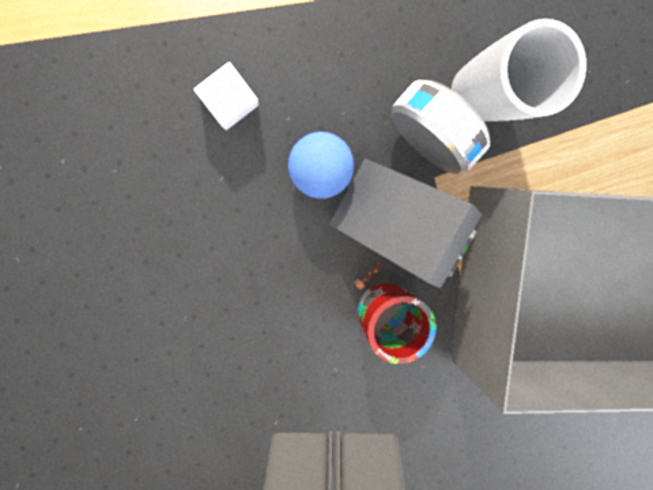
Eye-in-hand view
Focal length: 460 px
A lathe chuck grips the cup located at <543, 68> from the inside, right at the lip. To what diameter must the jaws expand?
5.8 cm
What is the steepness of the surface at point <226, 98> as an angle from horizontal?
0 deg
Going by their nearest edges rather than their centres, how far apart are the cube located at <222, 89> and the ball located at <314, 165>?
4.7 cm
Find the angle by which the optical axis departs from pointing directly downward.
12 deg
